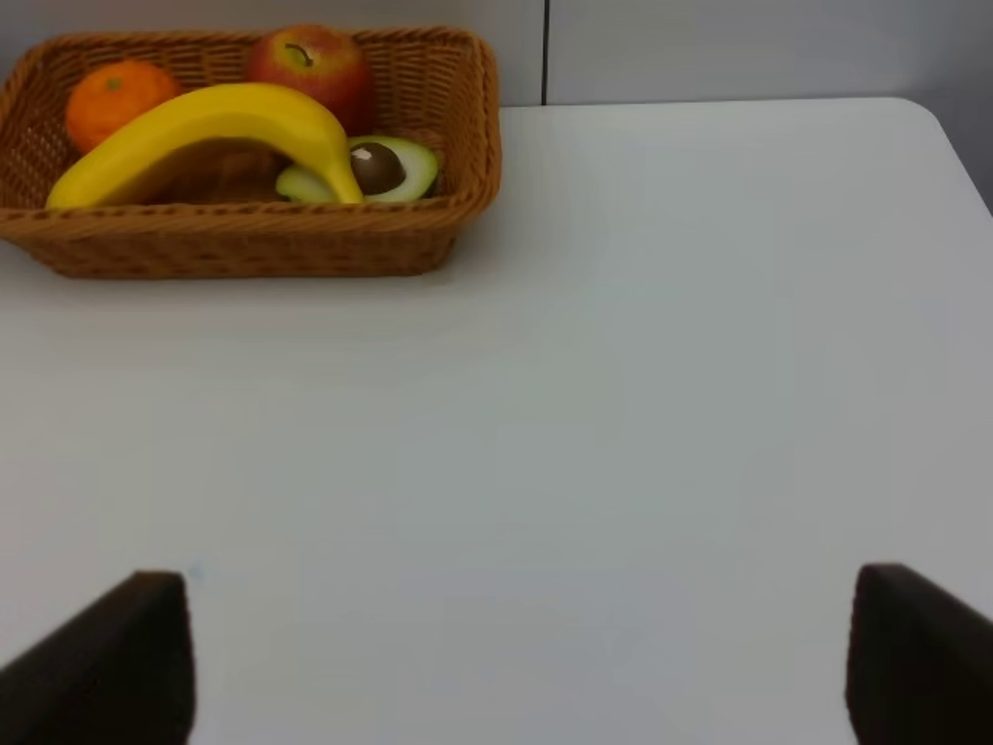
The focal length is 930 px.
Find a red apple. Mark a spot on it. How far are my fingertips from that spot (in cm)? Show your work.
Where the fingertips would meet: pixel (529, 618), depth ≈ 12.0 cm
Red apple: pixel (315, 61), depth ≈ 53.8 cm
Forward = object depth − fingertip depth = 53.8 − 12.0 = 41.8 cm
Right of the fingertips ≈ -10.6 cm
Down from the fingertips ≈ -21.2 cm
Distance = √(forward² + right² + down²) = √(41.8² + (-10.6)² + (-21.2)²) = 48.1 cm
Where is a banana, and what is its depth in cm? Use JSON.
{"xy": [143, 155], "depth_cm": 49.4}
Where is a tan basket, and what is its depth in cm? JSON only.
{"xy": [228, 228], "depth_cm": 44.8}
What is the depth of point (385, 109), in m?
0.599
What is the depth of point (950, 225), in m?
0.541
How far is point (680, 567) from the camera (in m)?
0.391
